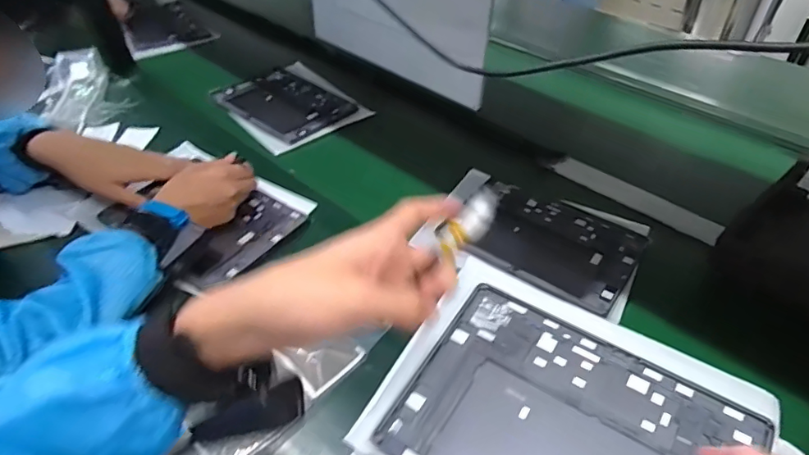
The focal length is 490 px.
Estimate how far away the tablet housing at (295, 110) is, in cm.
93.3
